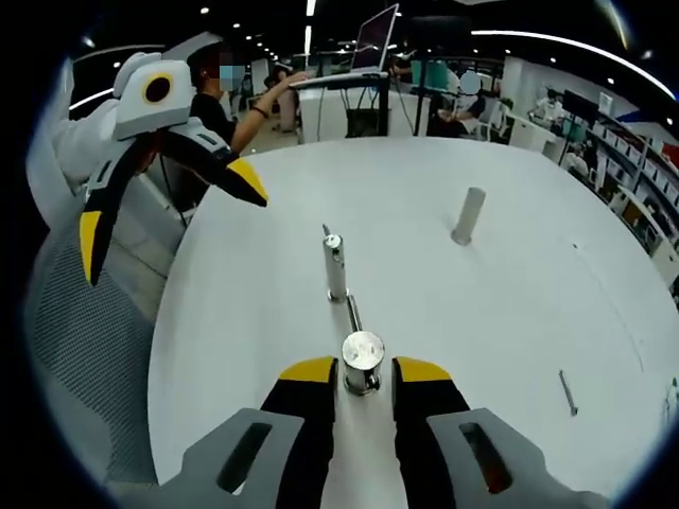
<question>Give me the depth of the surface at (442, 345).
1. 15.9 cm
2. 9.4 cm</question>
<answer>1. 15.9 cm</answer>
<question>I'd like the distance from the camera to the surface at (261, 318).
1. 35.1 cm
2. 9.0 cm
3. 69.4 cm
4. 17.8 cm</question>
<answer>4. 17.8 cm</answer>
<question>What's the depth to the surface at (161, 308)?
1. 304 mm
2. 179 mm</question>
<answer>2. 179 mm</answer>
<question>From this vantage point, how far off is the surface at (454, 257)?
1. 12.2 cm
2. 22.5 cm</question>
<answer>2. 22.5 cm</answer>
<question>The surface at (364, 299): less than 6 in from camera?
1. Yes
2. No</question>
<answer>2. No</answer>
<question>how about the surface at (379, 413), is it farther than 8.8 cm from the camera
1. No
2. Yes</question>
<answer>2. Yes</answer>
